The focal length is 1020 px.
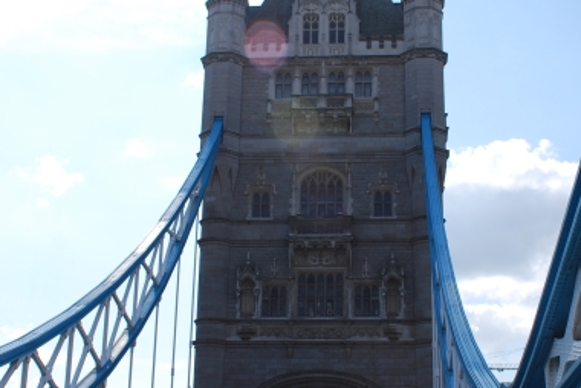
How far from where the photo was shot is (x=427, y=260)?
35790 millimetres

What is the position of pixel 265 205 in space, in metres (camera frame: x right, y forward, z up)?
(-0.92, 37.60, -0.42)

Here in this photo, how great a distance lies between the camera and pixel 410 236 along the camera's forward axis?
36265 millimetres

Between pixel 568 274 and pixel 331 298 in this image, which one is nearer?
pixel 568 274

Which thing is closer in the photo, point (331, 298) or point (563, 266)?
point (563, 266)

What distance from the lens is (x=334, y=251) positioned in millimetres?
36366

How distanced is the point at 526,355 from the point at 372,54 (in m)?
26.5

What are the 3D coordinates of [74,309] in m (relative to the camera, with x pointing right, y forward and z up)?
(-5.98, 28.51, -3.19)

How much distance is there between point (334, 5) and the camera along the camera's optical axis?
40.6 metres

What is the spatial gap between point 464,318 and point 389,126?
11.7 meters

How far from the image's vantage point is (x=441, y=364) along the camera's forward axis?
31.3m

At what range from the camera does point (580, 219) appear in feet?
37.3

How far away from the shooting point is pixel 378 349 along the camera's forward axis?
35.1 m

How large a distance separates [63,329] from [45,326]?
51 centimetres

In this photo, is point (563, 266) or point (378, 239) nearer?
point (563, 266)

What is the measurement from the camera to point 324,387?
35507 millimetres

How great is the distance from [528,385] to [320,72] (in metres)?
25.3

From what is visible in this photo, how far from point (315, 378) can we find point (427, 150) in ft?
29.7

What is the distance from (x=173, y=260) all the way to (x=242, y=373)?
4546mm

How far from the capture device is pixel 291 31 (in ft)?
132

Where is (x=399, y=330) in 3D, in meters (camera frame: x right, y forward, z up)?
(3.76, 35.15, -4.70)
